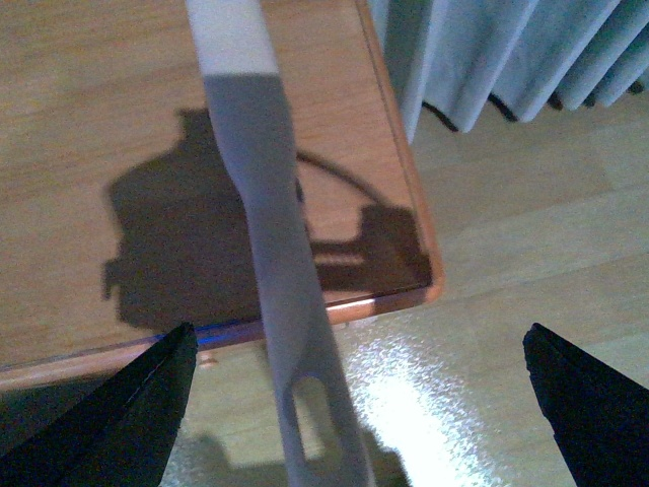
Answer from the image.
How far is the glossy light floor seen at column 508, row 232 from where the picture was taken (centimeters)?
The depth is 64.5 cm.
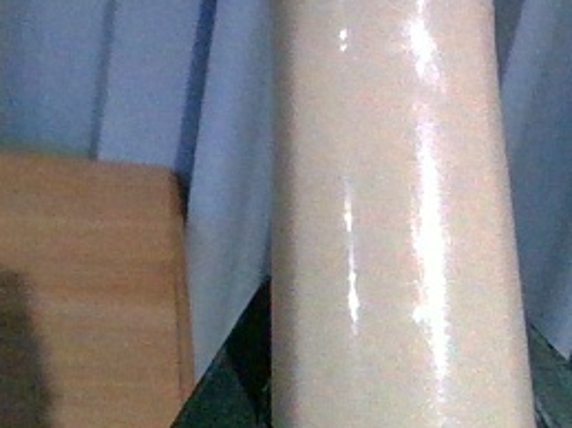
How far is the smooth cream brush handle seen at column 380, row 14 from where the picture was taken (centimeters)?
The depth is 7.9 cm.
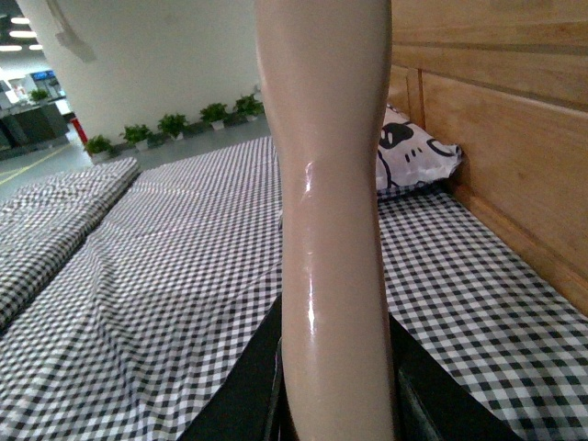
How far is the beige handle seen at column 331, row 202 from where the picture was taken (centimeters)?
The depth is 8.4 cm.
